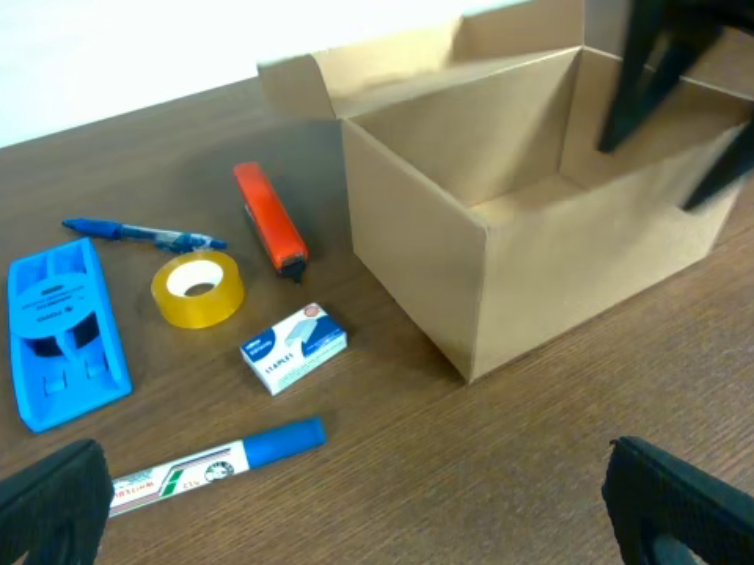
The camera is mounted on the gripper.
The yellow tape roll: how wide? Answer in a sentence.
The physical width of the yellow tape roll comes out to 5.1 centimetres.
